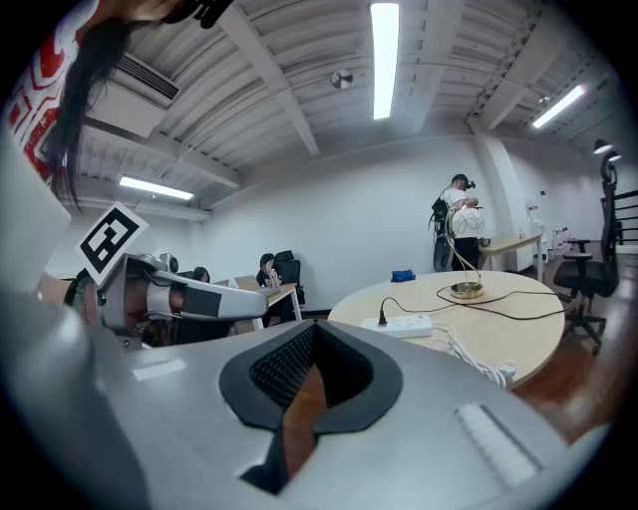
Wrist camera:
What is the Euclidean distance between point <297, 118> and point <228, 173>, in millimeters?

1486 millimeters

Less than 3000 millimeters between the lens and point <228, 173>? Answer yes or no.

Yes

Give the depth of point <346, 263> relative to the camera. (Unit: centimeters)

208.0 centimeters

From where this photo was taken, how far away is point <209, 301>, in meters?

0.096 meters

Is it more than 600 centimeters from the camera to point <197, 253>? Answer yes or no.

No

